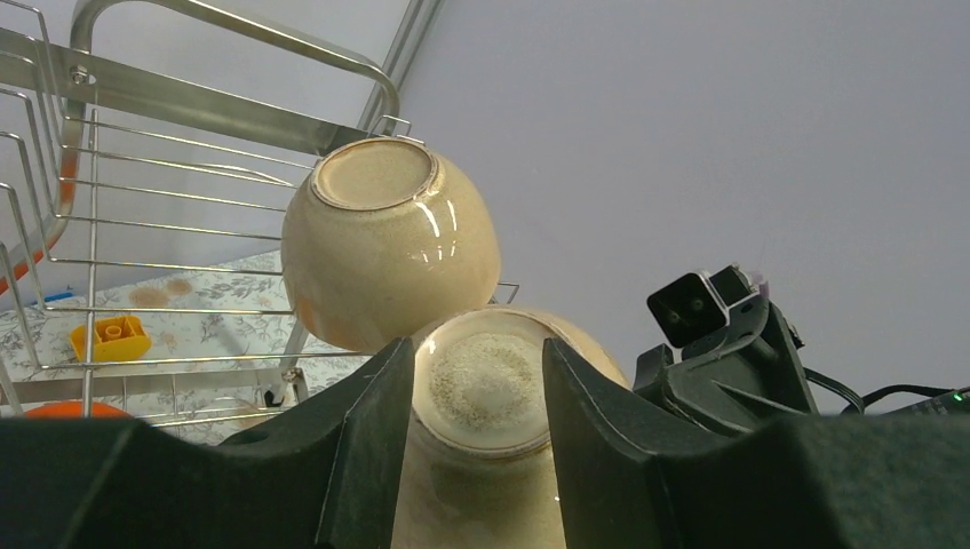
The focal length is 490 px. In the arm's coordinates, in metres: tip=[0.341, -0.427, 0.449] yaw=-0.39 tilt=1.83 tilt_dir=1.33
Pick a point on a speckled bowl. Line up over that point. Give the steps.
Speckled bowl: pixel (389, 248)
Where the gripper would land: (447, 386)
Offset right in the picture ≈ -0.031 m
Offset up in the picture ≈ 0.066 m
Picture right, in the arm's axes = (cos(yaw), sin(yaw)) = (cos(-0.39), sin(-0.39)) = (0.925, -0.380)
Picture up, in the arm's axes = (-sin(yaw), cos(yaw)) = (0.380, 0.925)
Move = offset right × picture right + offset up × picture up = -0.031 × (0.925, -0.380) + 0.066 × (0.380, 0.925) = (-0.004, 0.073) m
Target = tip + move = (0.341, -0.427) + (-0.004, 0.073) = (0.337, -0.354) m
Length of the move = √((-0.004)² + 0.073²) = 0.073 m
Lined up before moving (within 0.02 m)? 0.073 ≥ 0.02, so no
